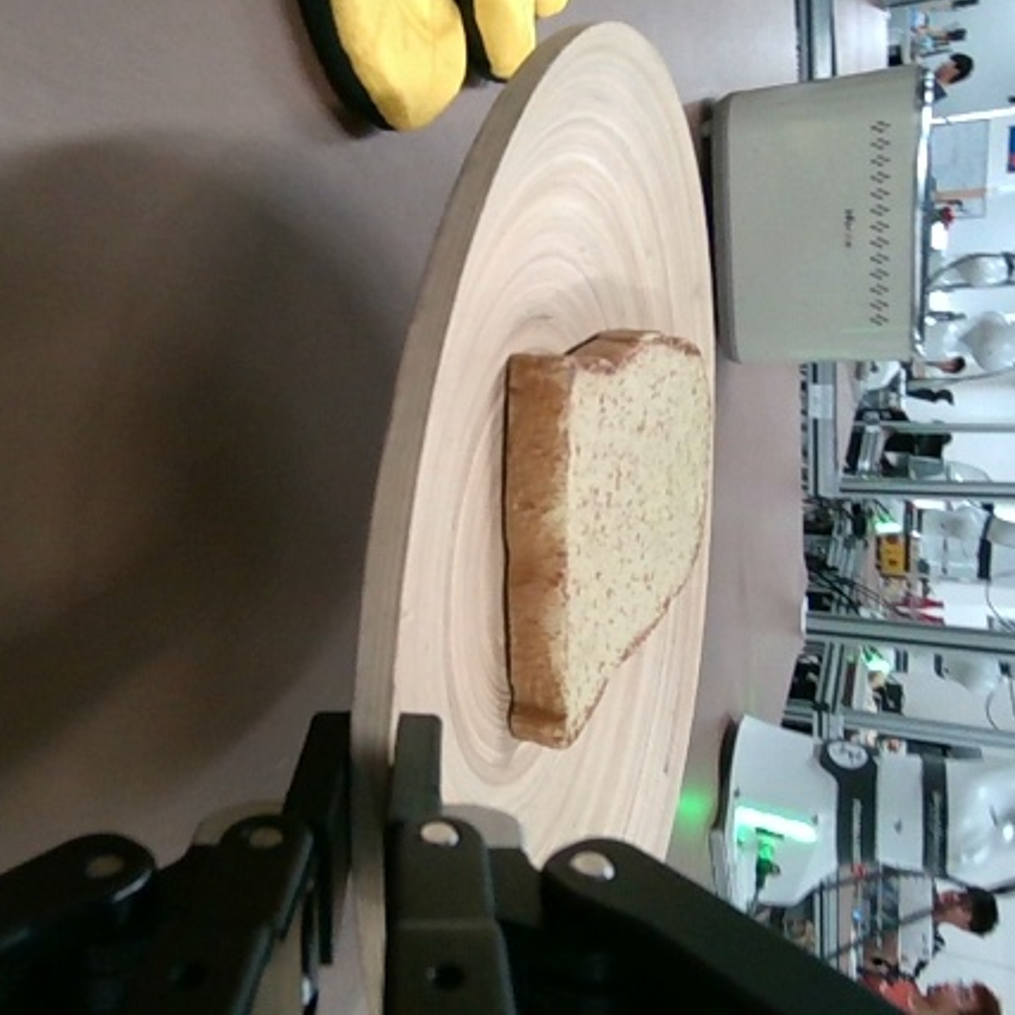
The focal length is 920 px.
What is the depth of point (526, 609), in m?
0.227
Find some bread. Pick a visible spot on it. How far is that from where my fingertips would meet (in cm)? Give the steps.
Where the fingertips would meet: pixel (372, 803), depth ~ 16.4 cm
Bread: pixel (609, 419), depth ~ 23.8 cm
Forward = object depth - fingertip depth = 23.8 - 16.4 = 7.4 cm
Right of the fingertips ~ 5.7 cm
Down from the fingertips ~ -7.1 cm
Distance = sqrt(forward**2 + right**2 + down**2) = sqrt(7.4**2 + 5.7**2 + (-7.1)**2) = 11.7 cm
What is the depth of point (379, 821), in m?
0.141
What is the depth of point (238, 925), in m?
0.093
